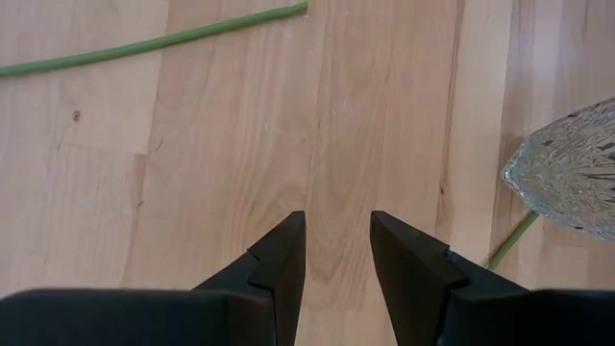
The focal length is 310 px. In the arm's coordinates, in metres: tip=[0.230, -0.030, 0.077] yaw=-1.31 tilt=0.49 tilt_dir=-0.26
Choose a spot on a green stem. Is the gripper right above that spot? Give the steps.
Green stem: pixel (139, 47)
Going straight down, the gripper lands at: (291, 217)
Gap right in the image ≈ -0.087 m
Gap up in the image ≈ 0.097 m
Image right, in the arm's axes = (cos(yaw), sin(yaw)) = (cos(-1.31), sin(-1.31)) = (0.258, -0.966)
Image up, in the arm's axes = (-sin(yaw), cos(yaw)) = (0.966, 0.258)
Move = gap right * image right + gap up * image up = -0.087 * (0.258, -0.966) + 0.097 * (0.966, 0.258) = (0.071, 0.109) m
Goal = tip + move = (0.230, -0.030) + (0.071, 0.109) = (0.301, 0.079) m
Distance to move = sqrt(0.071^2 + 0.109^2) = 0.130 m
Lined up (within 0.02 m)? 0.130 >= 0.02, so no
